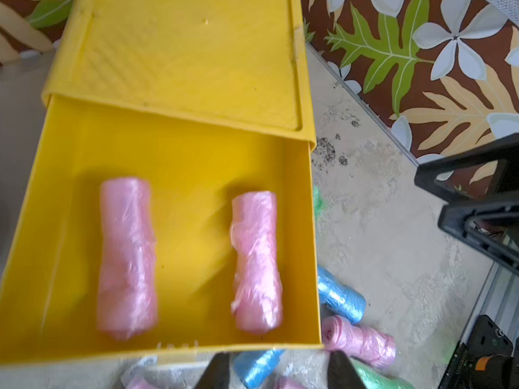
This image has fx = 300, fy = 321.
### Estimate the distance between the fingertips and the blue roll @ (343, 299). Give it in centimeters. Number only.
33

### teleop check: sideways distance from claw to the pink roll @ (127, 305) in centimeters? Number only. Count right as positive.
-10

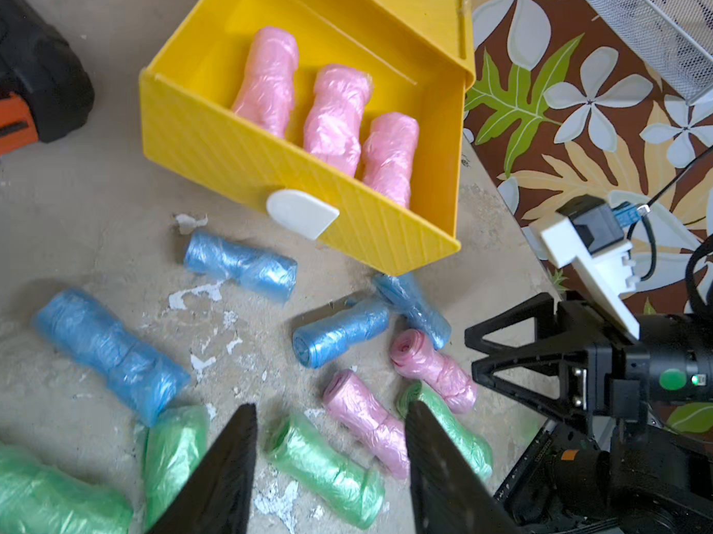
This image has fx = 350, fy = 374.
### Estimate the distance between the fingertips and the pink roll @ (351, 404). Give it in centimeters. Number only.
24

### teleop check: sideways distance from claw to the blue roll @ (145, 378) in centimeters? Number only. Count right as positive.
-14

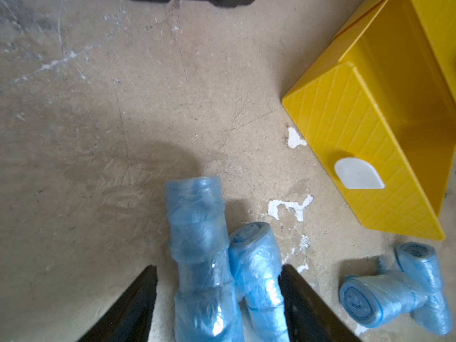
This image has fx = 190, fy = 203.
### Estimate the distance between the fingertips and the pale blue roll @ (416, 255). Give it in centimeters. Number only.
30

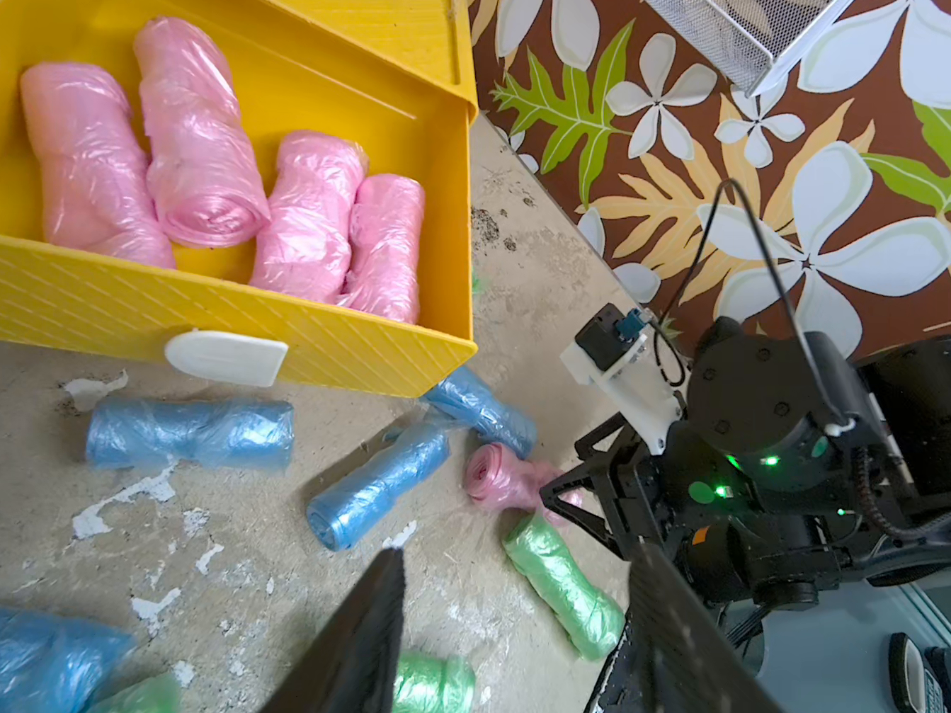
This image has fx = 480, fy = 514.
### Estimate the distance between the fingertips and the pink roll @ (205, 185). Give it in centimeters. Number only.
18

